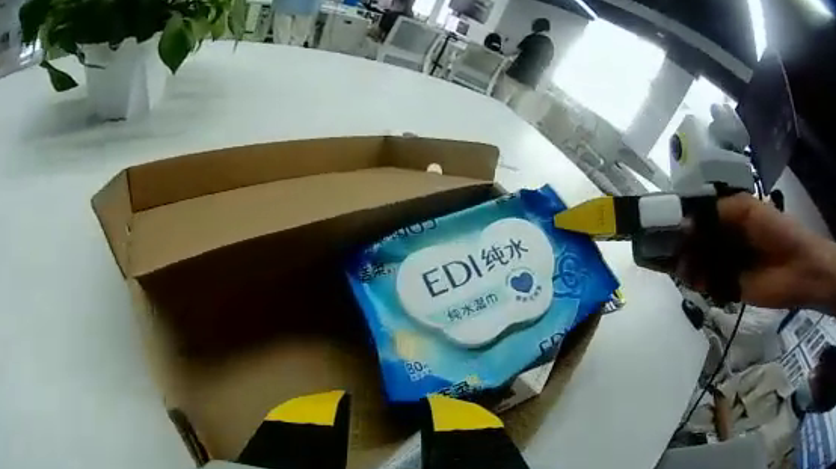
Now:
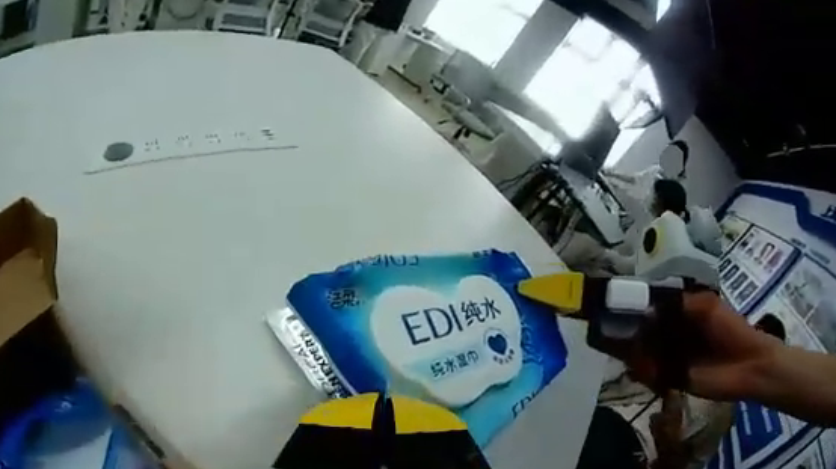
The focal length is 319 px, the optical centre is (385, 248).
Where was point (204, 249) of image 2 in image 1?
hidden
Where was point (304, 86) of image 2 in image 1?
[503, 130]
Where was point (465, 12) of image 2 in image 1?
[595, 72]
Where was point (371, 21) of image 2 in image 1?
[513, 76]
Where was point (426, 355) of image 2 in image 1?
moved
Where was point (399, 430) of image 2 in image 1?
on the gripper
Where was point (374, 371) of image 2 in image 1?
moved
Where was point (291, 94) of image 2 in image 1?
[498, 134]
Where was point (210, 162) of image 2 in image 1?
hidden
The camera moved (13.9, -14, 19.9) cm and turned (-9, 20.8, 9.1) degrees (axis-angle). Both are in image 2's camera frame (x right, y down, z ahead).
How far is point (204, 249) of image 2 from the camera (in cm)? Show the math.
Match in image 1: hidden, so can't triangulate
Estimated depth ≈ 25.1 cm
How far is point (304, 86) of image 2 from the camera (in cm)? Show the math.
Match in image 1: (503, 130)
Lens distortion: too large to triangulate
Estimated depth ≈ 58.7 cm
